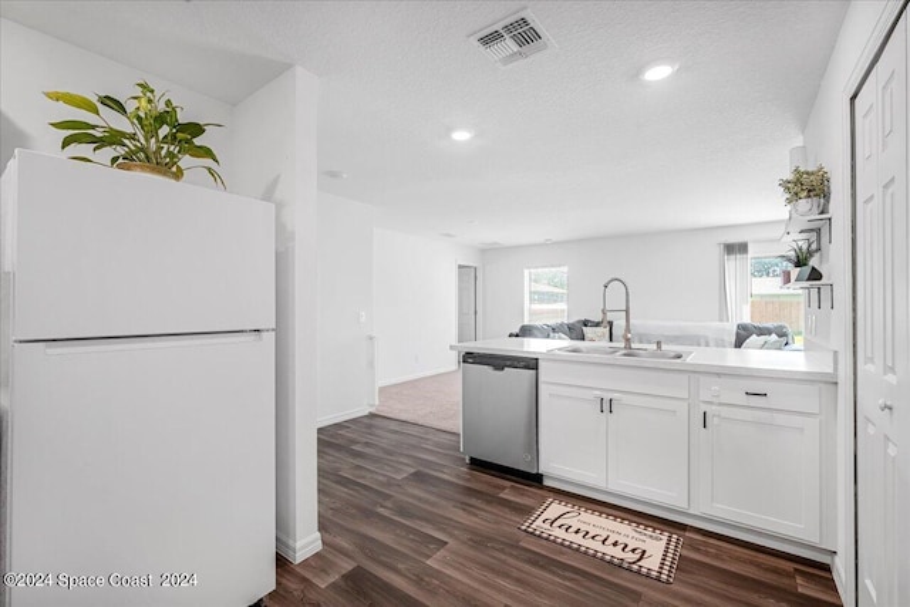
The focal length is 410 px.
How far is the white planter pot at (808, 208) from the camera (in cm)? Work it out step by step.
Endpoints: (792, 205), (825, 202)
Physical size ≈ 15.9 cm
Apparent size = √((825 − 792)² + (205 − 202)²) = 33 px
Distance = focal length × physical size ÷ apparent size = 410 × 15.9 ÷ 33 = 197.5 cm
